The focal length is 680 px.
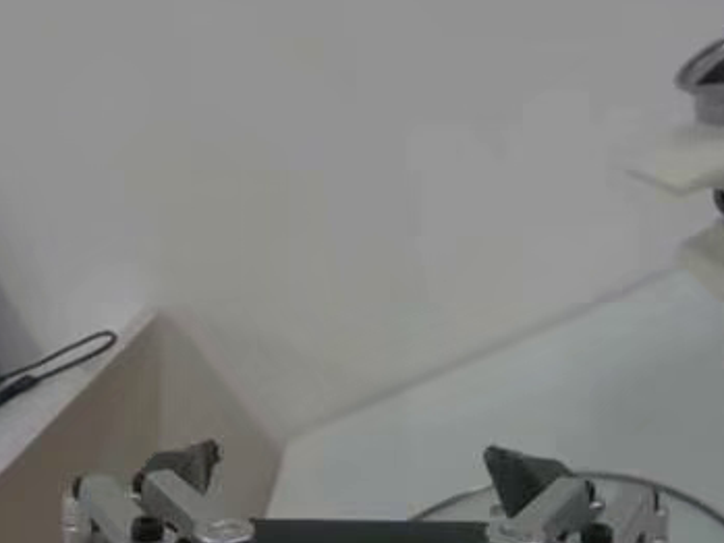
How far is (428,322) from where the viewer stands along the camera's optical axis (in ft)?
2.32

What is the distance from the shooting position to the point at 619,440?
488mm

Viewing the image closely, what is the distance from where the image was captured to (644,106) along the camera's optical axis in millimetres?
644

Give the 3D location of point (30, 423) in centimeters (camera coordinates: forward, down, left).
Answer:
(47.8, 11.0, 24.1)

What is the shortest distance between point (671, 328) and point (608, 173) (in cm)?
16.1

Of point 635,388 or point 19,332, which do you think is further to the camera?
point 19,332

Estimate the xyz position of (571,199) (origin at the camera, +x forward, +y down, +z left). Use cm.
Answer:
(66.9, -6.8, -20.1)

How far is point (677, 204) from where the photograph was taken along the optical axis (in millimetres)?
665

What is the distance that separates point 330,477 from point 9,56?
20.42 inches

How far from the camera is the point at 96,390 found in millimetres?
744

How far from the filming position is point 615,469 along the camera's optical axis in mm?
463

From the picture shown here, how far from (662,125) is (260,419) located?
1.644 ft

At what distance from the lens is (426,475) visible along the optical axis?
1.829 ft

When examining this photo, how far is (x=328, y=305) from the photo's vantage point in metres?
0.71

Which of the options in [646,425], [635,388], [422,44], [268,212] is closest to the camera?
[646,425]

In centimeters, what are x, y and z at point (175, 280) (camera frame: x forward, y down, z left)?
(71.1, 1.0, 19.7)

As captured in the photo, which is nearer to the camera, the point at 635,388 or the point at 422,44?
the point at 635,388

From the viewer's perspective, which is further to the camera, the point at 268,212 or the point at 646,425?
the point at 268,212

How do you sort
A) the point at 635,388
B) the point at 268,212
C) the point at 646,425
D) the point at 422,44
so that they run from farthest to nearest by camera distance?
the point at 268,212 → the point at 422,44 → the point at 635,388 → the point at 646,425

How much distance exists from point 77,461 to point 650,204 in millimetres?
675

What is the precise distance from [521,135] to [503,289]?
151 millimetres

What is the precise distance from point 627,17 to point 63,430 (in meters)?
0.72

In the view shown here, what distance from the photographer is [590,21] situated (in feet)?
2.06
